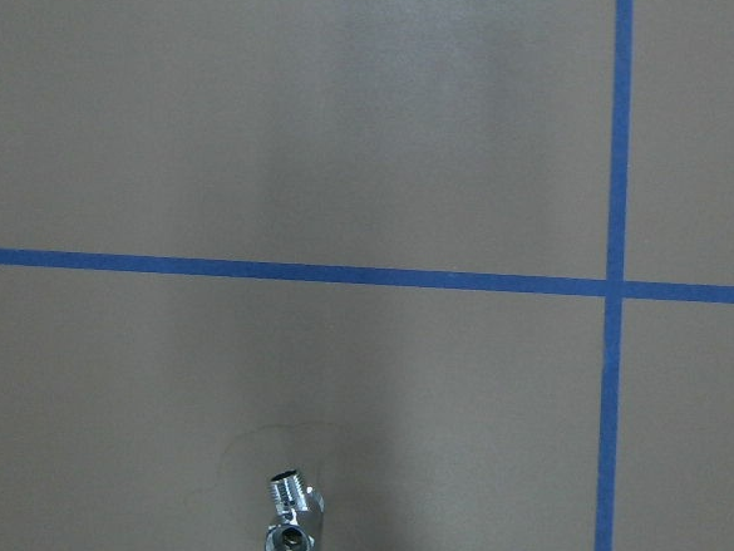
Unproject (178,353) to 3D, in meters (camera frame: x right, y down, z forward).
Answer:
(-0.115, 0.048, 0.356)

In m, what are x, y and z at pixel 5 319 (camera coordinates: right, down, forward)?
(-0.224, 0.027, 0.362)

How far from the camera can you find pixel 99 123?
0.359 metres

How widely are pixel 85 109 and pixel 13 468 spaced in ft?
0.744

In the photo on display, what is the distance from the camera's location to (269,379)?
0.352 metres

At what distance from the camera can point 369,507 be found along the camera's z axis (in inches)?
13.70

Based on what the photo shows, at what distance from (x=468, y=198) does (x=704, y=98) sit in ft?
0.492

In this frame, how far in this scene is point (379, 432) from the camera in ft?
1.141

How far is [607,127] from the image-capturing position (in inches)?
13.37

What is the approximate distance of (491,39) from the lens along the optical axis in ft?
1.130

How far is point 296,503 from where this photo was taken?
0.316 m

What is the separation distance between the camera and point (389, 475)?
0.347 m

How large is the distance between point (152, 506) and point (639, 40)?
405 millimetres

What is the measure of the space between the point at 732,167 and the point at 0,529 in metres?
0.494

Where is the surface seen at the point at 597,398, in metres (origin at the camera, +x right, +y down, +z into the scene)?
(0.136, 0.072, 0.339)

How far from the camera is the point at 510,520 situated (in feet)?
1.123

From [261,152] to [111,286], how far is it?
0.408 ft

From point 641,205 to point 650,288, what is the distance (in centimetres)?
4.9
